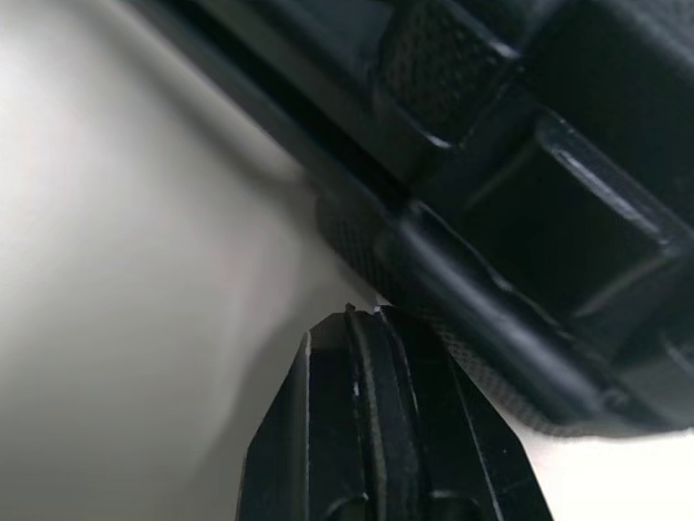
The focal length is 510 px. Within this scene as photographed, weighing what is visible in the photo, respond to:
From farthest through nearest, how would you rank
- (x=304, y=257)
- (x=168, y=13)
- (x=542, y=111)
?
(x=304, y=257), (x=168, y=13), (x=542, y=111)

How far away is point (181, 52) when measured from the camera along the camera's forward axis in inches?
3.15

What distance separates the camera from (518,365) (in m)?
0.064

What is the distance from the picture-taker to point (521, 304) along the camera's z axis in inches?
2.45

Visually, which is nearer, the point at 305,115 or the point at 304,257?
the point at 305,115

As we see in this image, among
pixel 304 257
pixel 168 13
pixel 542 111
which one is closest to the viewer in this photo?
pixel 542 111

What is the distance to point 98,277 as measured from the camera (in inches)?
3.38

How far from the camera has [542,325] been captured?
0.062 m

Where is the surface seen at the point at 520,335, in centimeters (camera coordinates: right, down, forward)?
(2.1, 0.9, 6.3)

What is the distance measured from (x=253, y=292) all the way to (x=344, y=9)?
0.051 metres

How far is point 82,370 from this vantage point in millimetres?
80

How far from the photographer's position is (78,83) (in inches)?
3.81

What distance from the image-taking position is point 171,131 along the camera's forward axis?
98mm

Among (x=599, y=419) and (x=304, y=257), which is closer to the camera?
(x=599, y=419)

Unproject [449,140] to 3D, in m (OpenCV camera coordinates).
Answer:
(0.011, -0.013, 0.056)

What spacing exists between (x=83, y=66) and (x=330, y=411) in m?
0.084

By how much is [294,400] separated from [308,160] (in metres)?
0.033

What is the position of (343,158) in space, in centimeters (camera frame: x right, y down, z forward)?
(-0.1, -1.3, 6.7)

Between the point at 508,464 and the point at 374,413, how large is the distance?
1.7 cm

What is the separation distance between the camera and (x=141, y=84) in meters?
0.100

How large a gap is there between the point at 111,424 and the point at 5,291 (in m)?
0.028

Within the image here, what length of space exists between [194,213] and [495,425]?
6.4 cm
